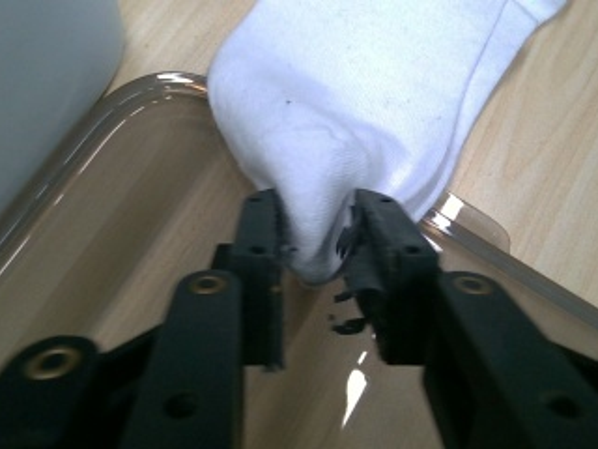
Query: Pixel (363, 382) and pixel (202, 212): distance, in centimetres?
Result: 7.4 centimetres
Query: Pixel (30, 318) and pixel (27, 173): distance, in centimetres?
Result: 4.4 centimetres
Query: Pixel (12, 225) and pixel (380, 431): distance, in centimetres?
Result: 12.9 centimetres
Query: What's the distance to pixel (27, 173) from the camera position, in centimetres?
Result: Roughly 12.0 centimetres from the viewpoint.
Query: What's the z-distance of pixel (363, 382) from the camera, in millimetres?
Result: About 126 millimetres from the camera.
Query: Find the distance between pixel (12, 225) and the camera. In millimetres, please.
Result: I'd estimate 122 millimetres.
